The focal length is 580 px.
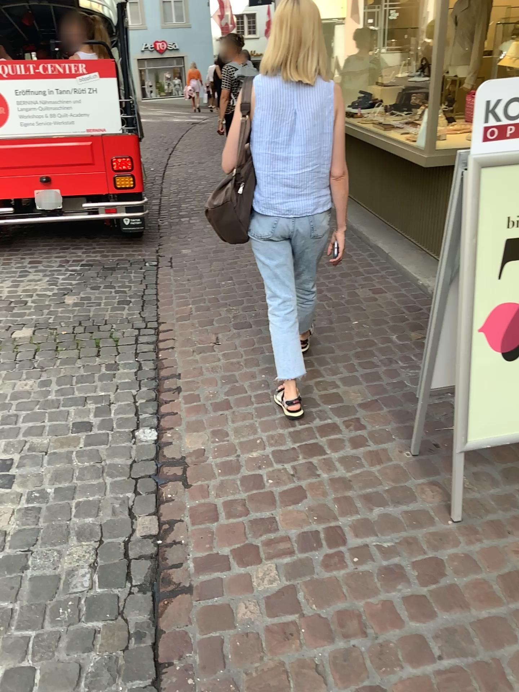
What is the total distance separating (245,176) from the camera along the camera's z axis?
7.34ft

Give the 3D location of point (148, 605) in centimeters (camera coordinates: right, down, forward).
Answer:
(-33, 80, 173)

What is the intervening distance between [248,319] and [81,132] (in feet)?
6.58

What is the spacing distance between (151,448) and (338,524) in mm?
863

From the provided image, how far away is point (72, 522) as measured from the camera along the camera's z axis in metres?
2.03

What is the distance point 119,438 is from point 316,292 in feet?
5.95

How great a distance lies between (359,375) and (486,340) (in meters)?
1.13

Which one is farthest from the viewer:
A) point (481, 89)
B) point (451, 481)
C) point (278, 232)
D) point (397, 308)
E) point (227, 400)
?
point (397, 308)

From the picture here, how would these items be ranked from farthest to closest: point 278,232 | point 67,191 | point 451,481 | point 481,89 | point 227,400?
point 67,191 → point 227,400 → point 278,232 → point 451,481 → point 481,89

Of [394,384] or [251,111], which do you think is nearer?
[251,111]

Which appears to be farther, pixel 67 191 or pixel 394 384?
pixel 67 191

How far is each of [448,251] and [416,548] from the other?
949 millimetres

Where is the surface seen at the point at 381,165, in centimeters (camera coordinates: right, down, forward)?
(85, -120, 400)

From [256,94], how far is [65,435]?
62.6 inches

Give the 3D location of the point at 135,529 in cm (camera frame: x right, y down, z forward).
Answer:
(-43, 66, 200)

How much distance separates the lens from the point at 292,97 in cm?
209

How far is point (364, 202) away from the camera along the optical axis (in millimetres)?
4594

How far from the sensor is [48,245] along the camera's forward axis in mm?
4801

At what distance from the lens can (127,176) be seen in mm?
4449

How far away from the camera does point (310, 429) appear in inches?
96.7

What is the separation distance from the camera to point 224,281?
4.09 meters

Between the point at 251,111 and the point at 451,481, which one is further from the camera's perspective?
the point at 251,111

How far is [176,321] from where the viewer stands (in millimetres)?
3502
